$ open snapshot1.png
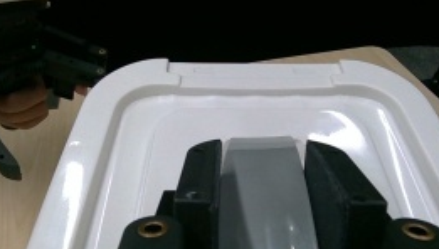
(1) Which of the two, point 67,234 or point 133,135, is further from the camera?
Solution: The more distant is point 133,135.
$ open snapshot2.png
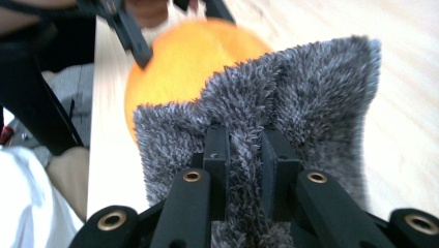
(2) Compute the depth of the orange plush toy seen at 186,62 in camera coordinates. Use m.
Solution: Around 0.140 m.
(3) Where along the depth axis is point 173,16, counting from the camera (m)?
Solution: It's about 0.387 m away.
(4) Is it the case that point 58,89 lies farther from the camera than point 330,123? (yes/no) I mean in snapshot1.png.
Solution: Yes.
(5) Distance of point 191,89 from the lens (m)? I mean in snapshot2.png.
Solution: I'd estimate 0.132 m.
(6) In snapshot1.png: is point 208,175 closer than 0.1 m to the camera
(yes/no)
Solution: Yes.
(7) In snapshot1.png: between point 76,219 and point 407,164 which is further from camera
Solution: Point 407,164 is farther.
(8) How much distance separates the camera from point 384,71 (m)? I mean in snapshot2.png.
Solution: 0.234 m from the camera.
